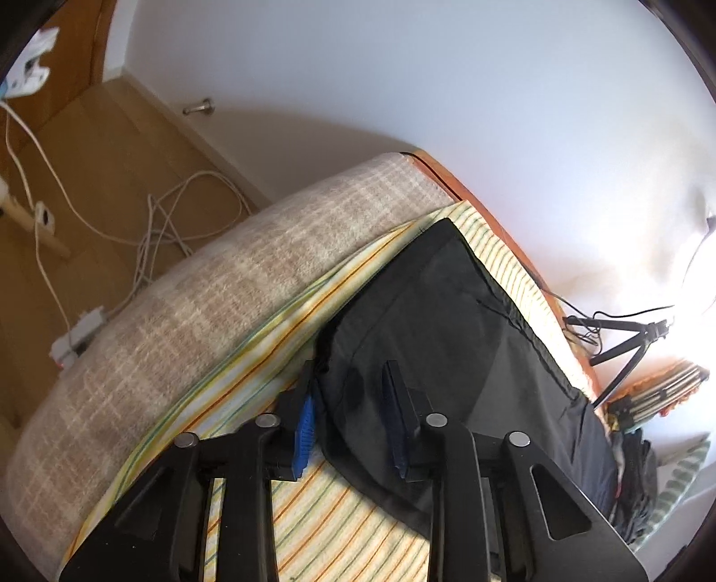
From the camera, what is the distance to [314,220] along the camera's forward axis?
0.541 ft

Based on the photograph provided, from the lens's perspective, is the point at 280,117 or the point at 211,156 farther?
the point at 211,156

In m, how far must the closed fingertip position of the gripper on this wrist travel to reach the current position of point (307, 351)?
0.025

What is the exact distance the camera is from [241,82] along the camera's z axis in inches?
15.27

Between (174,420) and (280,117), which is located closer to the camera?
(174,420)

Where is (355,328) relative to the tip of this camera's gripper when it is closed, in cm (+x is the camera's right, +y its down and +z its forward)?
(0.1, -2.0, 0.4)

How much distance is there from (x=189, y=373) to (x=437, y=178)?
314mm

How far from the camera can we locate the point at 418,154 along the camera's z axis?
32.0 centimetres

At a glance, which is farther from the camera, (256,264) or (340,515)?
(256,264)

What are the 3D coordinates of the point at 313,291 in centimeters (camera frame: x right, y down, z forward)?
(-2.0, -0.3, 13.7)

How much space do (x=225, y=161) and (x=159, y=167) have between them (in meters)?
0.170

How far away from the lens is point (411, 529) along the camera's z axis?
99 millimetres

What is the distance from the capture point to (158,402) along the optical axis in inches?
3.21

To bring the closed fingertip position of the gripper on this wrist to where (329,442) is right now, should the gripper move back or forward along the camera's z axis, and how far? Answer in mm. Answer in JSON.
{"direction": "back", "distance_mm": 26}

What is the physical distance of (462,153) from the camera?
1.041 feet

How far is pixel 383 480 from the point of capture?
0.104m

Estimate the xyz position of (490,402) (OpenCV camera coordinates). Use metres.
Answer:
(0.090, 0.069, 0.156)

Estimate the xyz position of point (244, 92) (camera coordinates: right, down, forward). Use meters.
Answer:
(-0.218, -0.408, 0.402)

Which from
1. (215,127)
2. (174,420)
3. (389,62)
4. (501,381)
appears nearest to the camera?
(174,420)

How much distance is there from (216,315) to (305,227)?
0.076m

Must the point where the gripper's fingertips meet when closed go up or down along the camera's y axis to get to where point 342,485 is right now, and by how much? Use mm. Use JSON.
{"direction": "down", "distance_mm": 45}

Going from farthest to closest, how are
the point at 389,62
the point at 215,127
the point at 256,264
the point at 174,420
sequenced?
the point at 215,127
the point at 389,62
the point at 256,264
the point at 174,420

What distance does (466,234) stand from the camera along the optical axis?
0.807 ft

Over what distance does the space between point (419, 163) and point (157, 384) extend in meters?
0.324

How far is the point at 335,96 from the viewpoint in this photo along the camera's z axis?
1.133 ft

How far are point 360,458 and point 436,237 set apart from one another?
0.548 ft

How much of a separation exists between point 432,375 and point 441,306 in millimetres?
48
